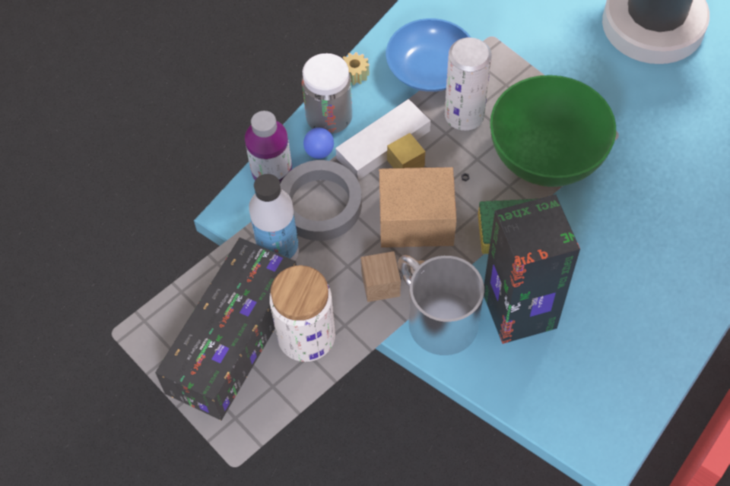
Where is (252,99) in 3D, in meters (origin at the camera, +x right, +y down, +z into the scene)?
(-0.236, -0.304, 2.418)

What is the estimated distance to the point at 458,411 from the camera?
81.25 inches

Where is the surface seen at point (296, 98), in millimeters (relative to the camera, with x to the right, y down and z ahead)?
(-145, -305, 2416)

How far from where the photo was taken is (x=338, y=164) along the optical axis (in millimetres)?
1468

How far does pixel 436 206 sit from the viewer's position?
1.384 metres

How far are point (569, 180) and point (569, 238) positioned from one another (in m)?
0.215

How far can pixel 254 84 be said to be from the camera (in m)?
2.436

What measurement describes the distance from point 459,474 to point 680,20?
883 mm

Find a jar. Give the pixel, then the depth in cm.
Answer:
(327,93), 144.0 cm

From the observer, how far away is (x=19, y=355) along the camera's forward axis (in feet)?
7.010

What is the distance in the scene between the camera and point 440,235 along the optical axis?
1410mm

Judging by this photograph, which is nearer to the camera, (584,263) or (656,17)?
(584,263)

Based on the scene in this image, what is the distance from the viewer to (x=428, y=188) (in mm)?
1396

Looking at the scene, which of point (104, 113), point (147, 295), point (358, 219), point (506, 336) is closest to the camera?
point (506, 336)

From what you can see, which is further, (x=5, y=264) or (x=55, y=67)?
(x=55, y=67)

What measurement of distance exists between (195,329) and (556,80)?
1.849 feet

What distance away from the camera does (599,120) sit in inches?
57.96

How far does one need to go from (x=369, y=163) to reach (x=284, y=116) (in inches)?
37.51
